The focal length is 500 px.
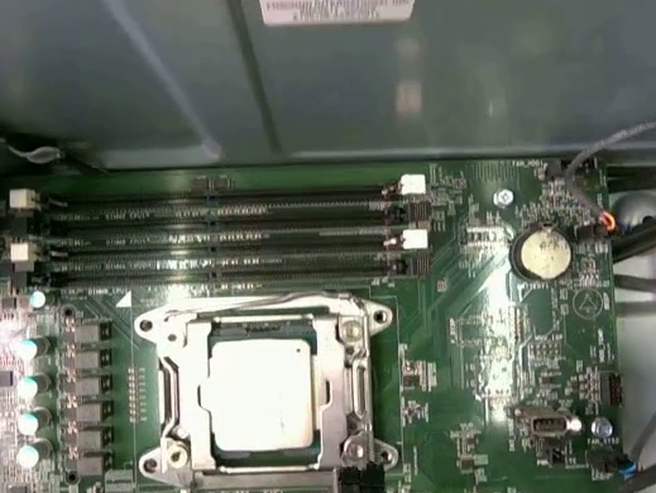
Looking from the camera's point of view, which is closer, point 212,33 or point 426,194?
point 212,33

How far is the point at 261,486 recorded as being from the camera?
0.629ft

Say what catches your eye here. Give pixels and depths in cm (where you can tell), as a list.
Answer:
- coin battery [540, 252]: 19.9 cm
- thin wire lever [261, 302]
- cpu cover [357, 376]: 19.2 cm

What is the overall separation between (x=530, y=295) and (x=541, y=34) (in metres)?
0.115

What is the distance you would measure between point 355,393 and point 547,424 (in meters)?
0.073

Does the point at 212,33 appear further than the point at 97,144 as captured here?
No

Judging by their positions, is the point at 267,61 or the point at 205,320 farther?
the point at 205,320

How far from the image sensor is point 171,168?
0.676 feet

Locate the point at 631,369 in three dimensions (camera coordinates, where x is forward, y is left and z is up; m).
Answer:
(0.215, -0.132, -0.054)

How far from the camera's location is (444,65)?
0.418 feet

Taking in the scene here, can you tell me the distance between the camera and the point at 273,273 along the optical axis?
20.0 centimetres

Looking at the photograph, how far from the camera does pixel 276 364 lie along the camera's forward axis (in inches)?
7.49

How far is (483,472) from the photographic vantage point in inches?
7.69

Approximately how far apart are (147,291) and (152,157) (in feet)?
0.176

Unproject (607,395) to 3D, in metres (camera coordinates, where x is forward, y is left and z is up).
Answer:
(0.195, -0.111, -0.059)

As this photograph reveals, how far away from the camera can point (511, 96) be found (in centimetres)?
15.0

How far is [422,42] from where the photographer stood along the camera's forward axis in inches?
4.56

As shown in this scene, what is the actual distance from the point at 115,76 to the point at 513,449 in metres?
0.192
